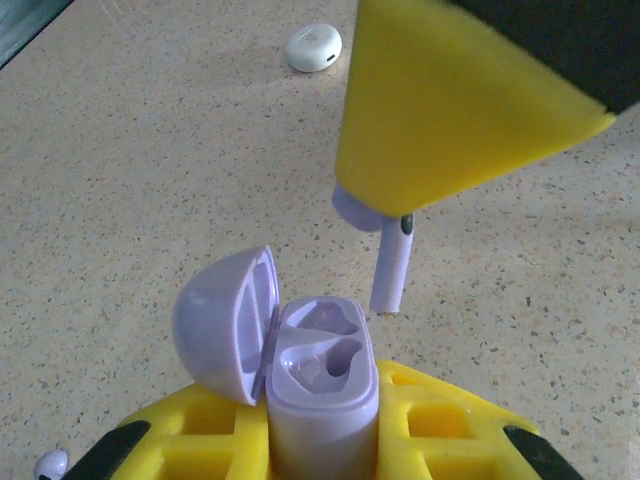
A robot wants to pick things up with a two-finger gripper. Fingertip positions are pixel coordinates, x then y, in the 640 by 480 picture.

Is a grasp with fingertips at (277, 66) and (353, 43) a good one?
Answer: Yes

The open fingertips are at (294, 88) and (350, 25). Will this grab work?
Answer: Yes

